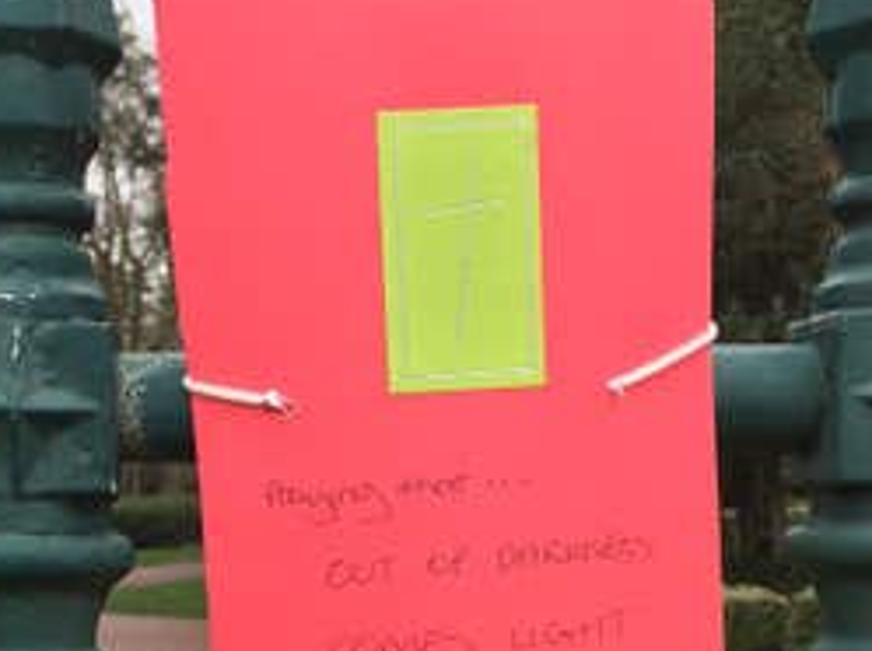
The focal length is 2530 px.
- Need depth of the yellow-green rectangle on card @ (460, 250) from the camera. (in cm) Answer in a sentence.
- The yellow-green rectangle on card @ (460, 250) sits 86.8 cm from the camera.
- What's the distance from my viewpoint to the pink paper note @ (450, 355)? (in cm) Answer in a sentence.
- The camera sees the pink paper note @ (450, 355) at a depth of 87.1 cm.
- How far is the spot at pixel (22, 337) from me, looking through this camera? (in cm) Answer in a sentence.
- The camera is separated from the spot at pixel (22, 337) by 86.1 cm.
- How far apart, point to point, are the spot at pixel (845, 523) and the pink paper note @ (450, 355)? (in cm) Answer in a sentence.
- The segment joining the spot at pixel (845, 523) and the pink paper note @ (450, 355) has a length of 14.9 cm.
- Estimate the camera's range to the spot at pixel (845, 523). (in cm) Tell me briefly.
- The depth of the spot at pixel (845, 523) is 87.4 cm.
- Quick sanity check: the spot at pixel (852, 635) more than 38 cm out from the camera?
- yes
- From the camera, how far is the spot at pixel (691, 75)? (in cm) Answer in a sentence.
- Looking through the camera, the spot at pixel (691, 75) is about 86.5 cm away.
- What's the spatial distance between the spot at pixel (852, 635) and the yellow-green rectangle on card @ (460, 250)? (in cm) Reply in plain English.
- Straight-line distance, the spot at pixel (852, 635) to the yellow-green rectangle on card @ (460, 250): 19.1 cm.
